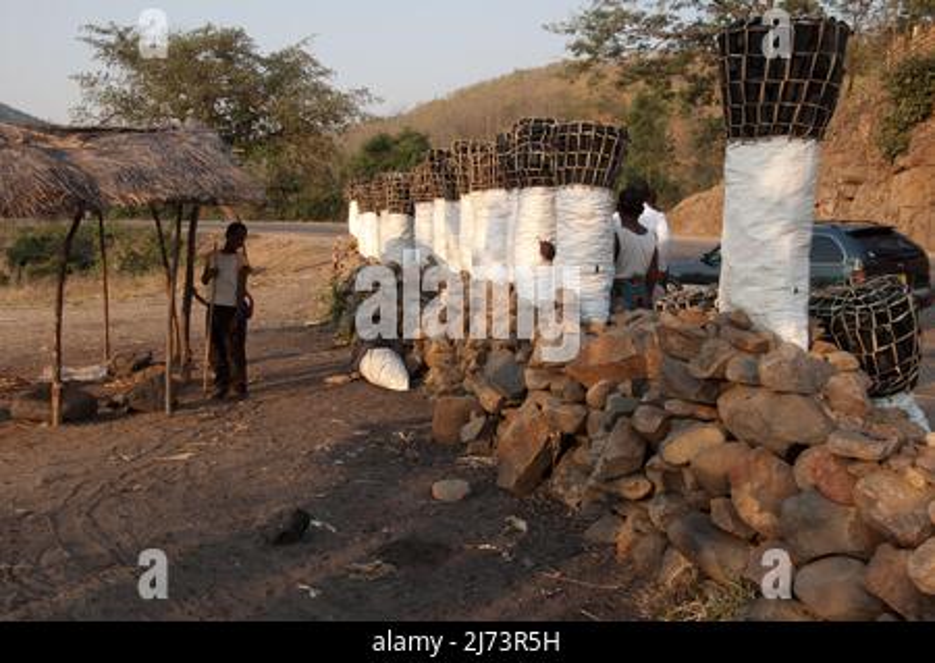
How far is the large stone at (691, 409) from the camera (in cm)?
493.0
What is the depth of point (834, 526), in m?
3.872
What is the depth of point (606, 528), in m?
5.273
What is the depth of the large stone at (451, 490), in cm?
606.2
